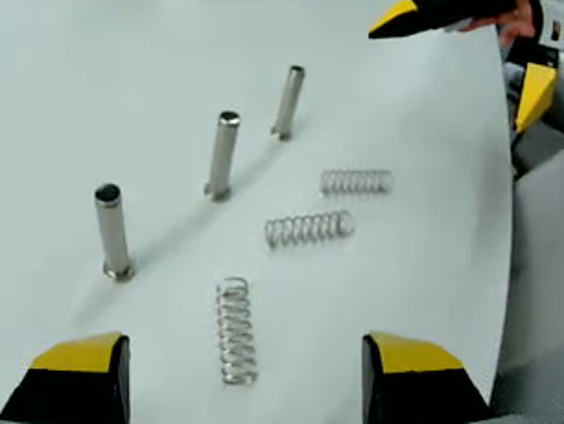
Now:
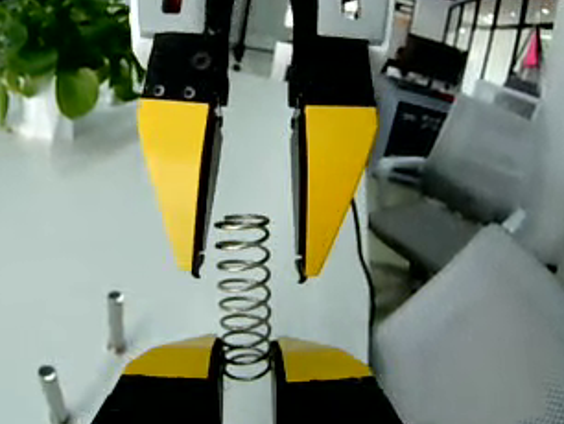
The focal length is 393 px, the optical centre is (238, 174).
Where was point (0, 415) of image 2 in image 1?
[145, 187]
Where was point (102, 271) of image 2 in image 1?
[261, 74]
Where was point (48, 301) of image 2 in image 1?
[205, 90]
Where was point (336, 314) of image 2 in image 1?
[482, 160]
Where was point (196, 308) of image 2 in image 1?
[356, 120]
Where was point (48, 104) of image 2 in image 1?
out of view
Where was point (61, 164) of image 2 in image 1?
out of view
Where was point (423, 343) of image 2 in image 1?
out of view
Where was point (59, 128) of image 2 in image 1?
out of view
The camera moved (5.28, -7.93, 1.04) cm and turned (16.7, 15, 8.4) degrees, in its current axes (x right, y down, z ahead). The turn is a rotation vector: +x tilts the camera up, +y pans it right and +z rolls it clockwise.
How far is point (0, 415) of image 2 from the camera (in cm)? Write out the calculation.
In image 1: (145, 187)
Lens distortion: too large to triangulate
Estimated depth ≈ 19.4 cm
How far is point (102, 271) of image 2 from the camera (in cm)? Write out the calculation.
In image 1: (261, 74)
Lens distortion: too large to triangulate
Estimated depth ≈ 36.8 cm
